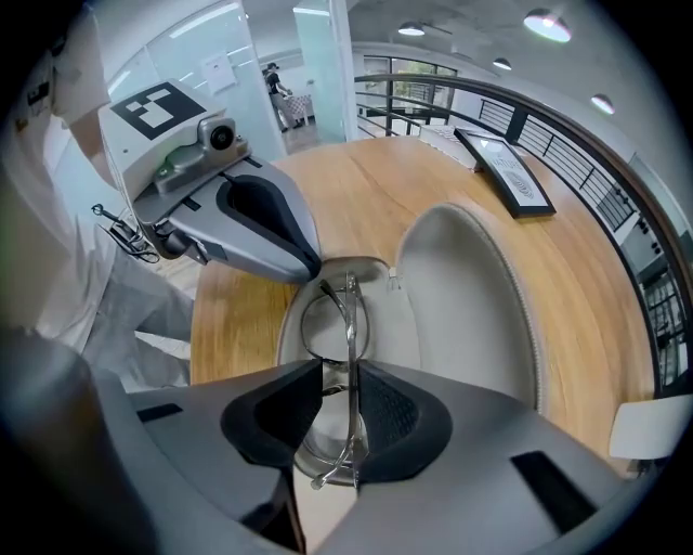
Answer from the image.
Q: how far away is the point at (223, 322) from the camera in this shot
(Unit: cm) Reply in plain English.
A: The distance from the camera to the point at (223, 322) is 14.7 centimeters.
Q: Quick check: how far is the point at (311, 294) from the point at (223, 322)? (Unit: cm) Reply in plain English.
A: The segment joining the point at (311, 294) and the point at (223, 322) has a length of 10.4 centimeters.
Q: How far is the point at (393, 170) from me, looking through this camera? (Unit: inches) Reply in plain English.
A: Along the camera's viewing axis, the point at (393, 170) is 9.6 inches out.
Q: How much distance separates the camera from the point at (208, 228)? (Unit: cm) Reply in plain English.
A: From the lens, the point at (208, 228) is about 8.2 centimeters away.
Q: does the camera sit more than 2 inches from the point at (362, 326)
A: yes
